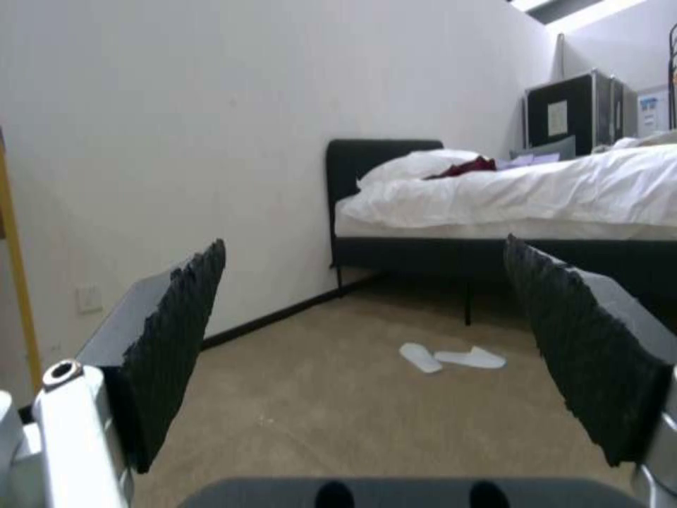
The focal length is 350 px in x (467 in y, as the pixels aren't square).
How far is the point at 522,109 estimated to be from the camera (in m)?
4.491

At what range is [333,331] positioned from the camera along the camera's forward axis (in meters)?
1.888

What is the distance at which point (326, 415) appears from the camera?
1184mm

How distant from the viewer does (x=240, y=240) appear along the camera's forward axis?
6.534ft

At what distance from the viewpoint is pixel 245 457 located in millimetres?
1034

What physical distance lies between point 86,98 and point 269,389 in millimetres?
1244

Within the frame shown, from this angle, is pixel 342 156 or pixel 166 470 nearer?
pixel 166 470

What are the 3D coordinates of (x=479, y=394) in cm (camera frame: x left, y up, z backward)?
(-48.0, -36.1, -117.9)

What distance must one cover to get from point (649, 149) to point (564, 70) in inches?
198.08

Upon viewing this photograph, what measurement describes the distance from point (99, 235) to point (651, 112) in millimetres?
5259

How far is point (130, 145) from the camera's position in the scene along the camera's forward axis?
63.40 inches

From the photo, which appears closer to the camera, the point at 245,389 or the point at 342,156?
the point at 245,389

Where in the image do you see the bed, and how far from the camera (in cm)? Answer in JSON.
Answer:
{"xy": [522, 195], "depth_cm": 144.9}

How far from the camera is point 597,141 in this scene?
400.5 cm

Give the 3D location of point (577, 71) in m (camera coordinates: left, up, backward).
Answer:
(-3.574, 2.061, -5.121)

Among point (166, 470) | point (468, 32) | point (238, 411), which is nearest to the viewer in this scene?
point (166, 470)

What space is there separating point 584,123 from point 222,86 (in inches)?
161.33

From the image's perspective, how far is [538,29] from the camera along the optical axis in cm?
477.8
